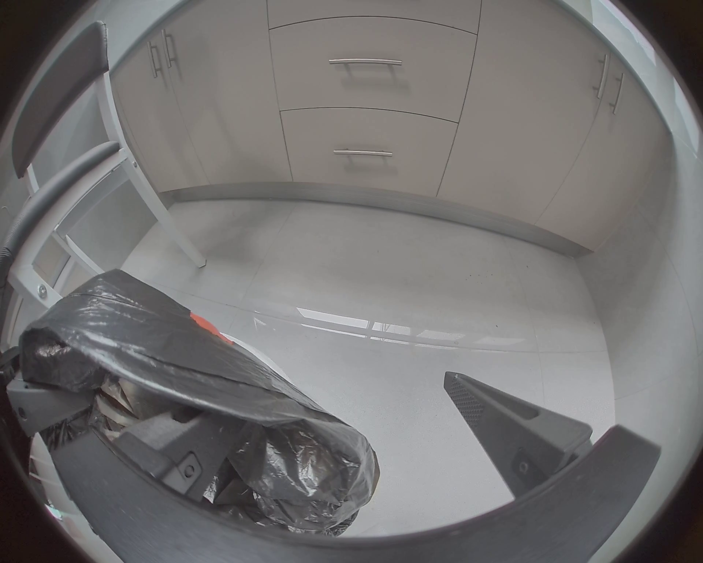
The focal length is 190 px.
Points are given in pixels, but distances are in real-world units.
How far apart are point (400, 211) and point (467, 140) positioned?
330 mm

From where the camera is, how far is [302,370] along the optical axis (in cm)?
36.4

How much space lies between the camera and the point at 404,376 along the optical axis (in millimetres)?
356

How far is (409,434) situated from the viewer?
0.291 meters

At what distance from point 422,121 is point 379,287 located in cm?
42.4

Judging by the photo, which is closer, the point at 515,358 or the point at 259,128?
the point at 515,358

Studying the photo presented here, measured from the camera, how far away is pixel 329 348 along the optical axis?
0.390 metres

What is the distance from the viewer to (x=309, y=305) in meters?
0.446

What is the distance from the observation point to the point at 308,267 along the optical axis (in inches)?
20.12

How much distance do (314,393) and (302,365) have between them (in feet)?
0.206

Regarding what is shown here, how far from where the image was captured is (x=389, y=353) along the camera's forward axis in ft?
1.262

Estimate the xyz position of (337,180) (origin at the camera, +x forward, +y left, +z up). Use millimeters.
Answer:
(540, 47, 310)

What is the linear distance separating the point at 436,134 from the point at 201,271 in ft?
2.516

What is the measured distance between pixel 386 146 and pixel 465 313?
1.555 ft

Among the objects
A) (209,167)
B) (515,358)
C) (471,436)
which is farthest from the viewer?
(209,167)

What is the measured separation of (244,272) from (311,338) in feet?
0.935

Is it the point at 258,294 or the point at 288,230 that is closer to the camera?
the point at 258,294

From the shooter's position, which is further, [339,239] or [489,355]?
[339,239]

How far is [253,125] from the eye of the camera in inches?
16.04

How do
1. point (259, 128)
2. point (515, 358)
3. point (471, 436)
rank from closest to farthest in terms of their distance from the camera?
1. point (471, 436)
2. point (515, 358)
3. point (259, 128)

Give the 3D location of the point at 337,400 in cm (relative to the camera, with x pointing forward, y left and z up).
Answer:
(33.1, 3.0, -23.0)

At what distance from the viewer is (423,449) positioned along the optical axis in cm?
27.2

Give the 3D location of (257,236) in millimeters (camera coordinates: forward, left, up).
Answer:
(585, 315, 152)
